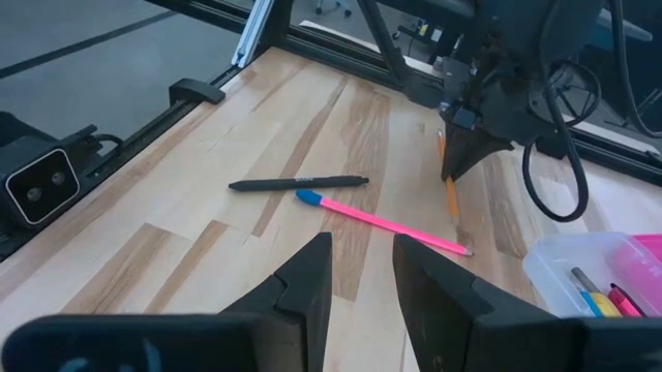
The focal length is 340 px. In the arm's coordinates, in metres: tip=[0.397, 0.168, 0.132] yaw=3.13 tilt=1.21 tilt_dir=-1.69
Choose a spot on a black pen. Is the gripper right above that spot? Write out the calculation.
Black pen: pixel (338, 181)
Going straight down, the gripper lands: below the image
Offset right in the image ≈ 0.036 m
Offset up in the image ≈ 0.195 m
Image right, in the arm's axes = (cos(yaw), sin(yaw)) = (cos(3.13), sin(3.13)) = (-1.000, 0.012)
Image up, in the arm's axes = (-sin(yaw), cos(yaw)) = (-0.012, -1.000)
Move = offset right · image right + offset up · image up = 0.036 · (-1.000, 0.012) + 0.195 · (-0.012, -1.000) = (-0.038, -0.195) m
Goal = tip + move = (0.397, 0.168) + (-0.038, -0.195) = (0.359, -0.027) m
Length of the move = √((-0.038)² + (-0.195)²) = 0.199 m
Lined up (within 0.02 m)? 0.199 ≥ 0.02, so no
